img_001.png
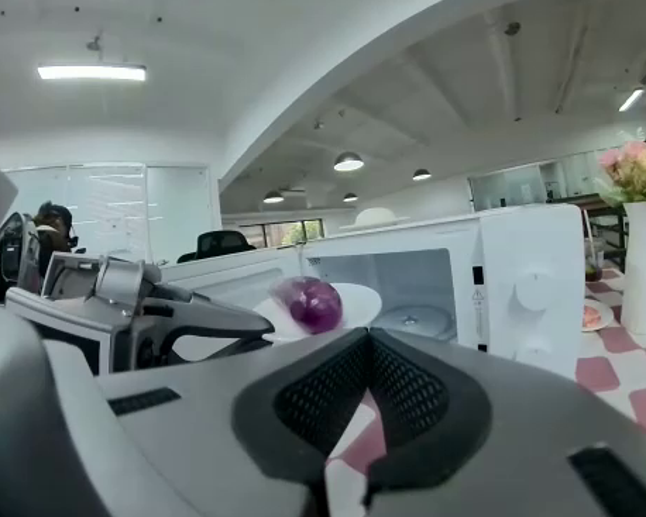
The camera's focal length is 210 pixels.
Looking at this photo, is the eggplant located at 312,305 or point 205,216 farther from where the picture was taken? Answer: point 205,216
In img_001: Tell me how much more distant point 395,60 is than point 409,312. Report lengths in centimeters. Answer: 150
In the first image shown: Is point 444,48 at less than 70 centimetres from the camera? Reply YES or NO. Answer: NO
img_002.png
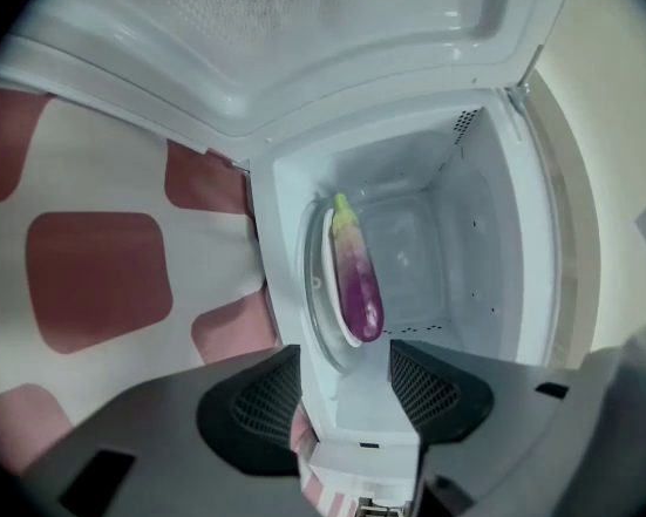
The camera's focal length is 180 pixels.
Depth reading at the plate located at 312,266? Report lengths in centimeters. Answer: 17
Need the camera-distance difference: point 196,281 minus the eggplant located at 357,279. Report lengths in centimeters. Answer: -6
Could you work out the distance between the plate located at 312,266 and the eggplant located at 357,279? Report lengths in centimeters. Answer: 5
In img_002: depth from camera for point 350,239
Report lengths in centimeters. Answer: 18
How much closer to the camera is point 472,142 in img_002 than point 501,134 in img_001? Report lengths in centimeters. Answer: 282
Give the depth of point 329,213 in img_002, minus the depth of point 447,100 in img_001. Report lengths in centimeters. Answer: -238
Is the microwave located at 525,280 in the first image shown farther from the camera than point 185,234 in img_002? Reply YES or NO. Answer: YES
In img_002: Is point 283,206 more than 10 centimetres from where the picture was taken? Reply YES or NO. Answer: YES
